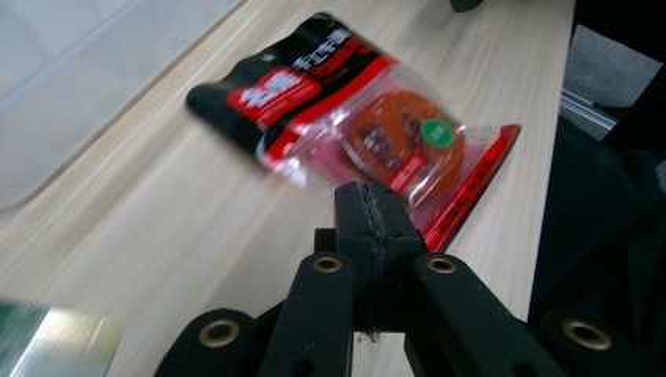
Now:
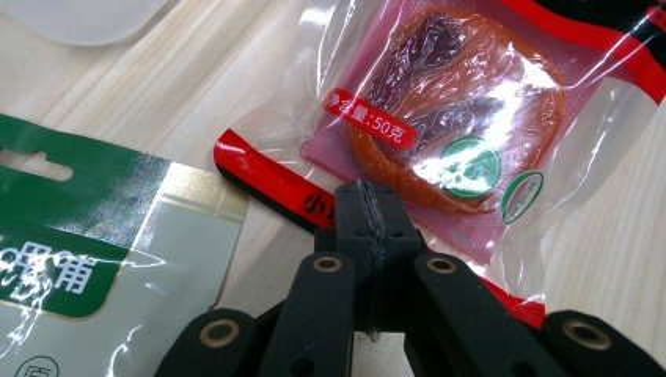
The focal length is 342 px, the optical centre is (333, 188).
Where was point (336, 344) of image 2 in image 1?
on the gripper
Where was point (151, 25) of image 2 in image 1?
[48, 183]
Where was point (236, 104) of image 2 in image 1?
[118, 247]
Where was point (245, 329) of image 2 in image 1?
on the gripper
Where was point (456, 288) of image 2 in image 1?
on the gripper
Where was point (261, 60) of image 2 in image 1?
[144, 205]
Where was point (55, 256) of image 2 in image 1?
out of view
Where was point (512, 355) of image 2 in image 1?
on the gripper
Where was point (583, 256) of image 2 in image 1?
hidden
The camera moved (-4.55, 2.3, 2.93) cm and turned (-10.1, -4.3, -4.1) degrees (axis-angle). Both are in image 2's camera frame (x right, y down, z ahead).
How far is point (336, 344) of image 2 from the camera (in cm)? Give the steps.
Same point in image 1: it moves with the camera, so can't triangulate
Depth ≈ 4.8 cm
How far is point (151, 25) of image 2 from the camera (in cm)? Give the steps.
Same point in image 1: (48, 183)
Lens distortion: small
Without the rotation = (48, 183) rotated by (10.1, 4.3, 4.1) degrees = (86, 105)
Parallax in y = 105 - 25 = 80 px
Pixels from centre = 105 - 188 = -83 px
Depth = (focal length * move down - pixels from centre * move ahead) / parallax = (342 * 2.3 - (-83) * 2.93) / 80 = (786.6 - (-243.19)) / 80 = 1029.79 / 80 = 12.9 cm
